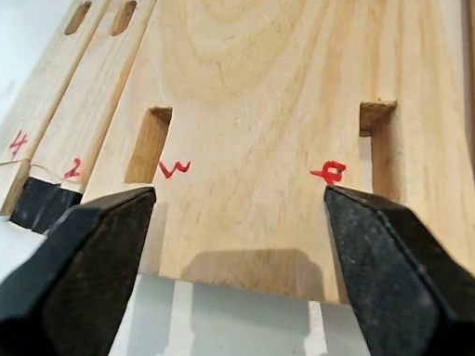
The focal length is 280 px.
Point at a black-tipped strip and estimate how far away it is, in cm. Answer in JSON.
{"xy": [45, 202], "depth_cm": 13.8}
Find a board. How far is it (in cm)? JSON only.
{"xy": [290, 50], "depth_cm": 12.9}
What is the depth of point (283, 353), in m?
0.105
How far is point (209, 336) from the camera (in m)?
0.114
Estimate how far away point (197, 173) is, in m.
0.114
